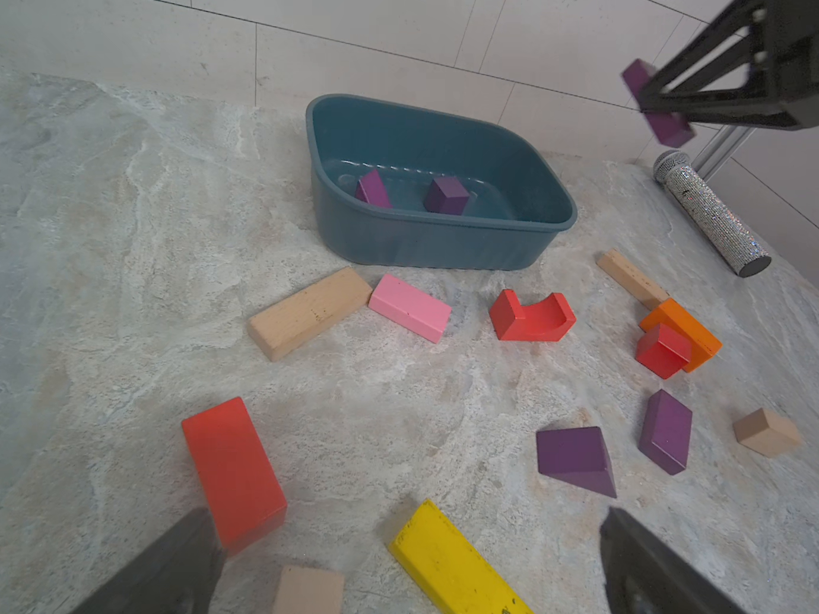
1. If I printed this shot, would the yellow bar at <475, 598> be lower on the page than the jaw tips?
yes
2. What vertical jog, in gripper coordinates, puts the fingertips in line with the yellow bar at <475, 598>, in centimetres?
down: 13.4
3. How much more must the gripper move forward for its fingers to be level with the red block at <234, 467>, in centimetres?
7.5
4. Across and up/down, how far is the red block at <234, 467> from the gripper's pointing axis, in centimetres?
left: 9.0 and down: 7.6
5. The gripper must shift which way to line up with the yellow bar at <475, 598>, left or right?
right
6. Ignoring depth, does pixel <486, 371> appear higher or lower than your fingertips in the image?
higher
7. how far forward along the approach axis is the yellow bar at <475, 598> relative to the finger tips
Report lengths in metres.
0.049
